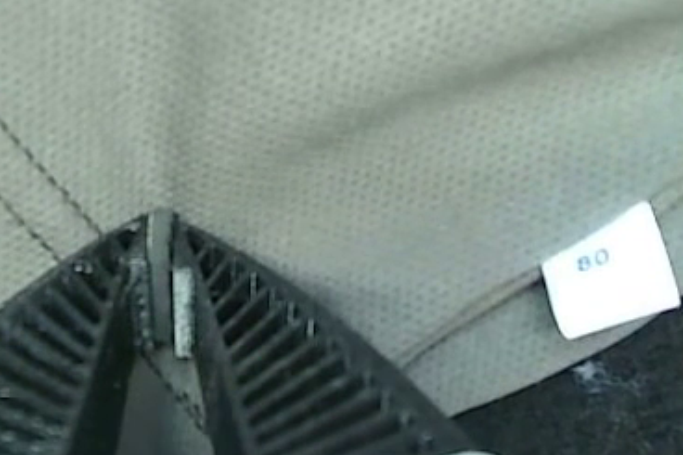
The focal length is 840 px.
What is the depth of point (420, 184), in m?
0.147
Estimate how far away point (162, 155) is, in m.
0.147
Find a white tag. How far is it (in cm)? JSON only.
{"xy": [609, 281], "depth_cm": 15.2}
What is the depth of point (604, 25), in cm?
14.2
